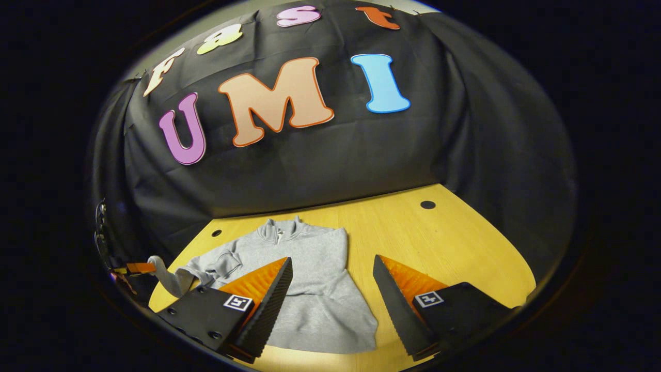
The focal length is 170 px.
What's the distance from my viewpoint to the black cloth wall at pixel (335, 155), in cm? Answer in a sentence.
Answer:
The black cloth wall at pixel (335, 155) sits 55.8 cm from the camera.
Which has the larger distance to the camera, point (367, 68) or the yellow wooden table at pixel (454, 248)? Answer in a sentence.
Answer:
Between the yellow wooden table at pixel (454, 248) and point (367, 68), the one that lies farther from the camera is point (367, 68).
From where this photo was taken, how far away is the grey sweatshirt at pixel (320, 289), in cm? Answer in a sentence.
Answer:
The range from the camera to the grey sweatshirt at pixel (320, 289) is 26.0 cm.
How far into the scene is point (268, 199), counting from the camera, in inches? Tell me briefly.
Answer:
In camera coordinates, point (268, 199) has a depth of 23.9 in.
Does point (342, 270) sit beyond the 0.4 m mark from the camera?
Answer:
No.
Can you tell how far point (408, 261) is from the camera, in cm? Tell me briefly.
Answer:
Point (408, 261) is at a depth of 30.8 cm.
